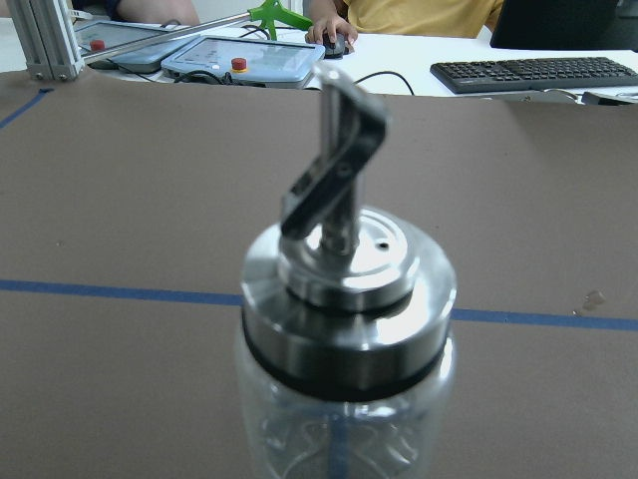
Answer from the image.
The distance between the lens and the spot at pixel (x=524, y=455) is 0.244m.
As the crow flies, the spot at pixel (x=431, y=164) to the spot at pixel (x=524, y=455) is 0.312m.
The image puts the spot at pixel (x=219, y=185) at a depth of 0.443m.
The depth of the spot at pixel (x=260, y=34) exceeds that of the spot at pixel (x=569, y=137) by 0.581m.
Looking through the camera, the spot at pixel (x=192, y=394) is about 0.266m away.
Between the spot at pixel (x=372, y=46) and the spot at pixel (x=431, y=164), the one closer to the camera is the spot at pixel (x=431, y=164).
